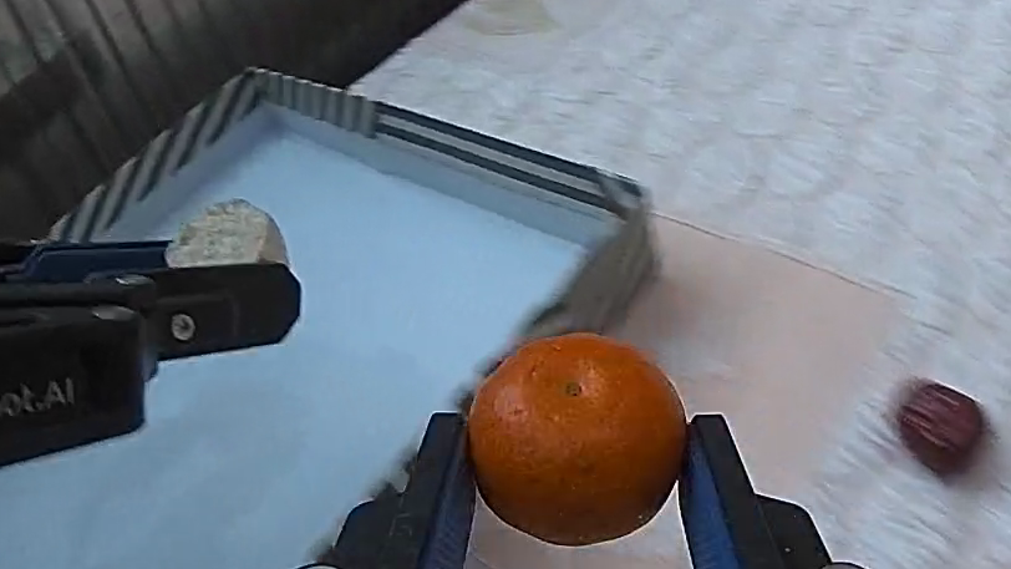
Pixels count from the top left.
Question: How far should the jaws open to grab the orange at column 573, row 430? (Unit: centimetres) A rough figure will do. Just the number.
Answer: 3

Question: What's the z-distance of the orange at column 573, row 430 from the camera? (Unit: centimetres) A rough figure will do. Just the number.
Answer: 11

